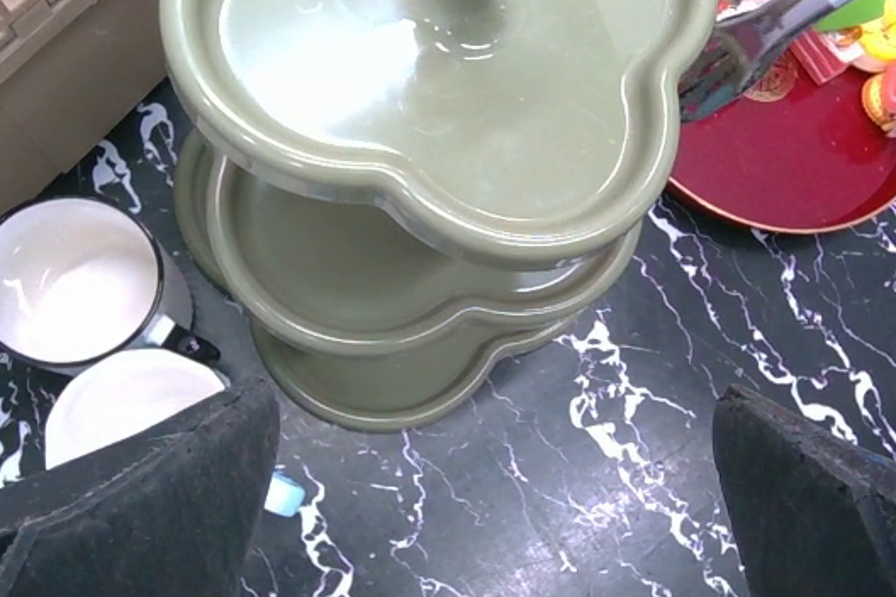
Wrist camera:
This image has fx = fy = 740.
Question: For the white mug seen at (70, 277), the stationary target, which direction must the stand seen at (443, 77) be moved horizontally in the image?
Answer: left

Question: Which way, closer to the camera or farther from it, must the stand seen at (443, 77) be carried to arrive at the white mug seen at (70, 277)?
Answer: farther

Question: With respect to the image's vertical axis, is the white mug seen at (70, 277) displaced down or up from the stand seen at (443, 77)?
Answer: down

